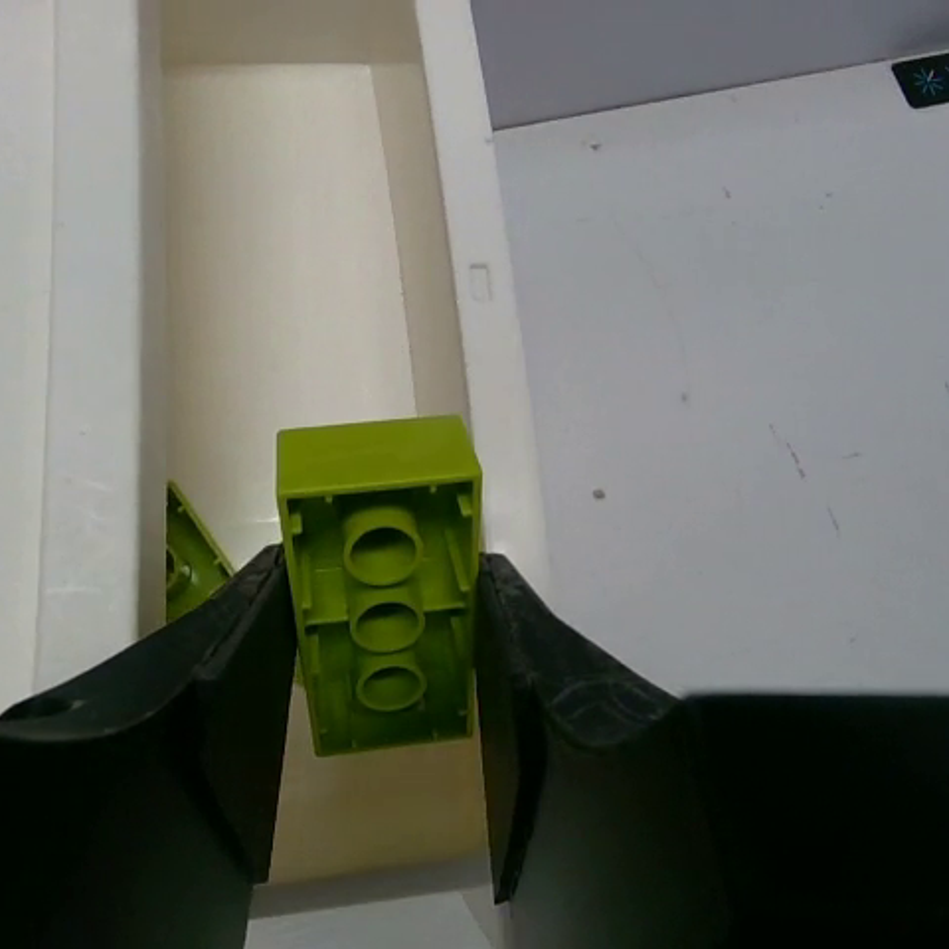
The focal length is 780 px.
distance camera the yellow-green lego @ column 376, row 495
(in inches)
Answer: Approximately 5.0 inches.
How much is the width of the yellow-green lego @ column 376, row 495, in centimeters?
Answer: 3.0 centimeters
